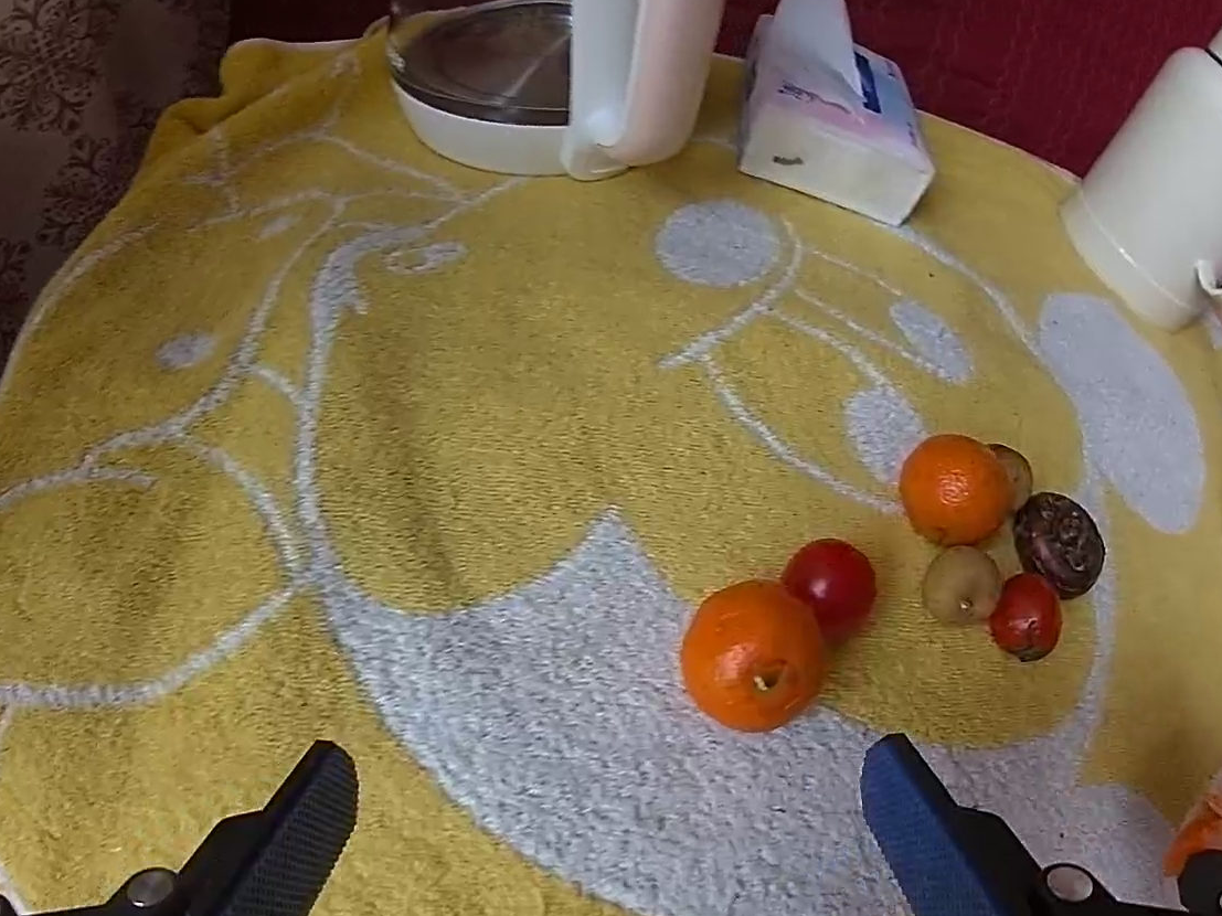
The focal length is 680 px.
Operator: Not the length, the width: how wide is the orange near <753, 647>? Answer in a sentence.
Robot: It measures about 37 millimetres.
Operator: the depth at the yellow terry towel? Tell me briefly.
Robot: Somewhere near 201 millimetres.
Operator: How far off is the orange near <753, 647> from whoever took this picture? Tell me briefly.
Robot: About 163 millimetres.
